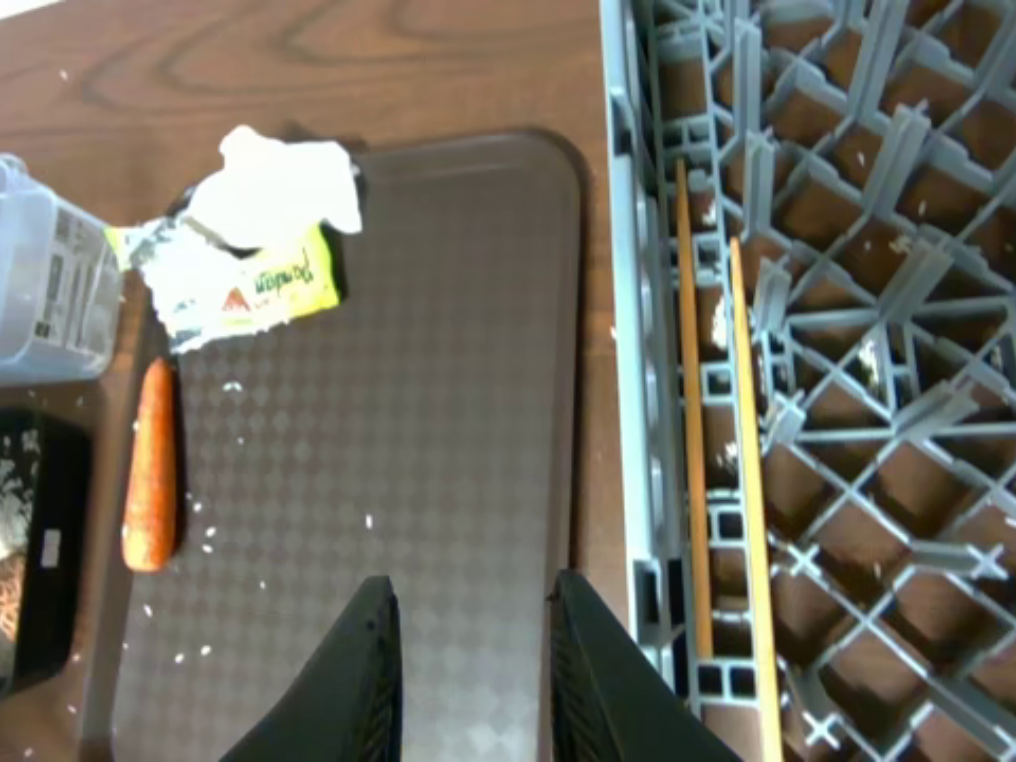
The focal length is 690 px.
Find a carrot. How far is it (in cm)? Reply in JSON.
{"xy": [153, 485], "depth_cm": 42.1}
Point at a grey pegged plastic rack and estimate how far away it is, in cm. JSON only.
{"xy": [934, 409], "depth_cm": 24.6}
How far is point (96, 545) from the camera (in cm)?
45.7
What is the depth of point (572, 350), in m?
0.368
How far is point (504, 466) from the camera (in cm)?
36.9
